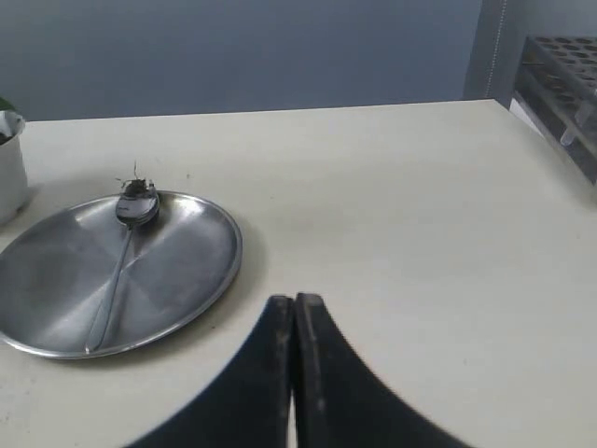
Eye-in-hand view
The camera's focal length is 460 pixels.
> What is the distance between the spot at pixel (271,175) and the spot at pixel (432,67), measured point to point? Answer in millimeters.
Straight line: 572 mm.
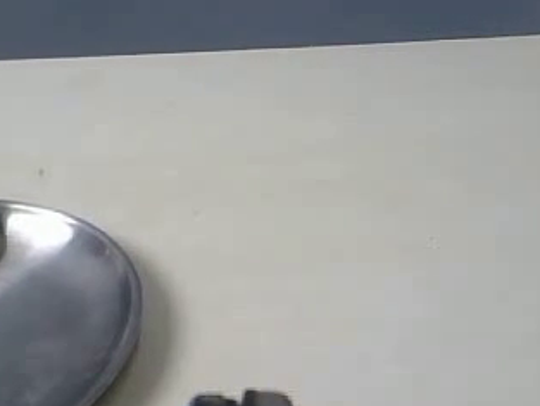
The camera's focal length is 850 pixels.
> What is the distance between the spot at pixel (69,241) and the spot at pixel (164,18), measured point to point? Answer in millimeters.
Straight line: 521 mm.
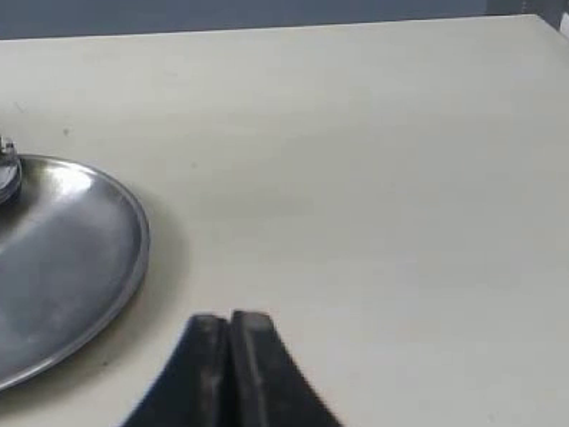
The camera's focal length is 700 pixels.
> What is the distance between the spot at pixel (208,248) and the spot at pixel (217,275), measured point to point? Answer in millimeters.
Straight line: 24 mm.
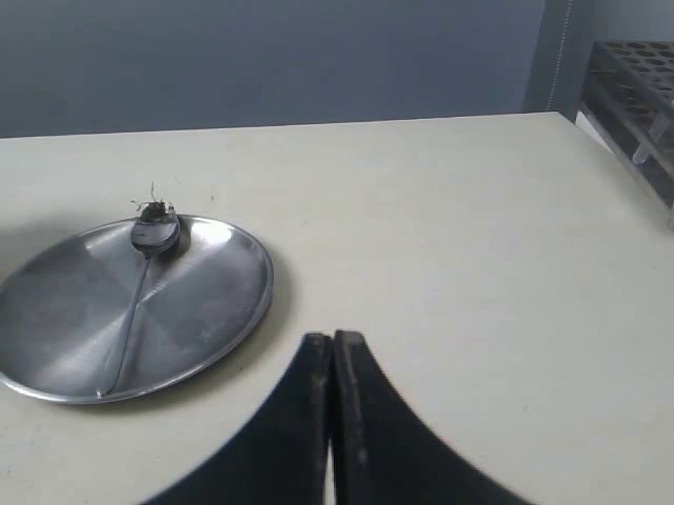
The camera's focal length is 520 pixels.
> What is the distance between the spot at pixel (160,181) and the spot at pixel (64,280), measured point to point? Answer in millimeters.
Straight line: 178 mm.
